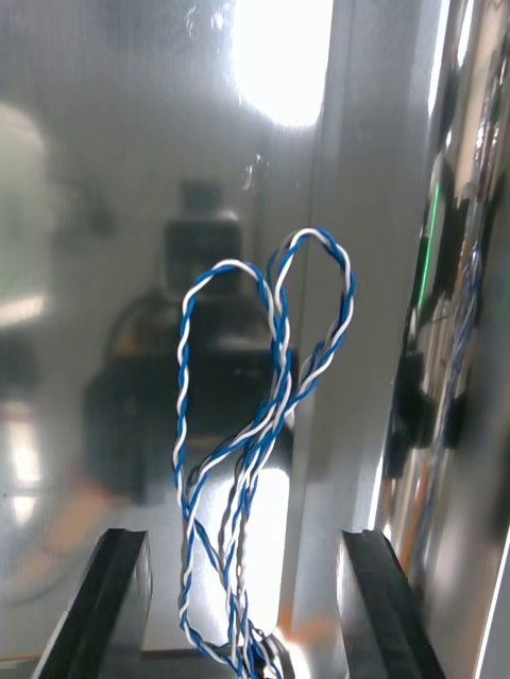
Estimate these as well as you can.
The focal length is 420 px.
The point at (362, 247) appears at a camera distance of 108 millimetres.
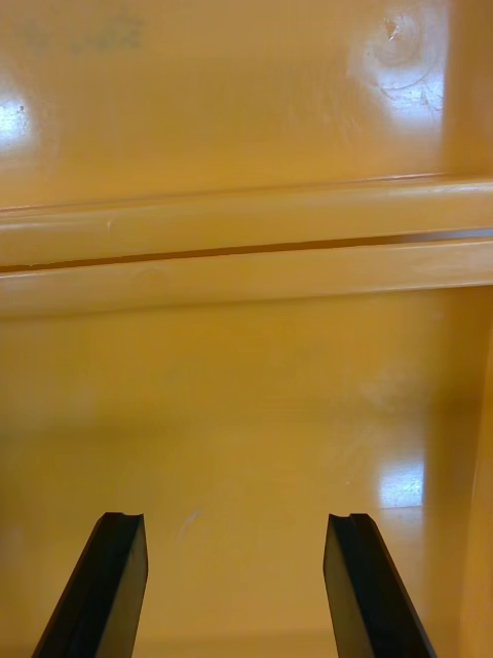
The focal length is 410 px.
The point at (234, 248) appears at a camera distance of 127 millimetres.
